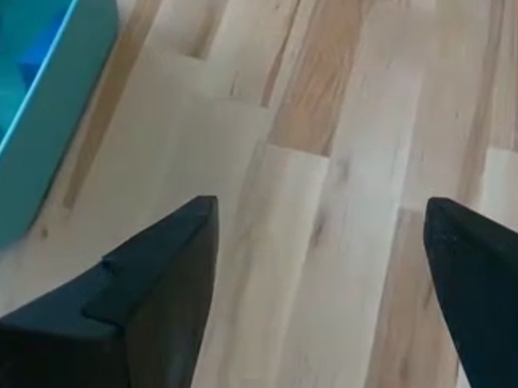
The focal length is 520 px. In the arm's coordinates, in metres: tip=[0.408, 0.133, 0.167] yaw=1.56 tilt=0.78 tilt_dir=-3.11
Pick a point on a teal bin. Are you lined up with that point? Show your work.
Teal bin: pixel (72, 80)
Where the gripper would land, going straight down: (320, 313)
Gap right in the picture ≈ -0.130 m
Gap up in the picture ≈ 0.115 m
Picture right, in the arm's axes = (cos(yaw), sin(yaw)) = (cos(1.56), sin(1.56)) = (0.011, 1.000)
Picture up, in the arm's axes = (-sin(yaw), cos(yaw)) = (-1.000, 0.011)
Move = gap right × picture right + gap up × picture up = -0.130 × (0.011, 1.000) + 0.115 × (-1.000, 0.011) = (-0.116, -0.129) m
Target = tip + move = (0.408, 0.133) + (-0.116, -0.129) = (0.292, 0.004) m
Length of the move = √((-0.116)² + (-0.129)²) = 0.173 m
Lined up (within 0.02 m)? 0.173 ≥ 0.02, so no
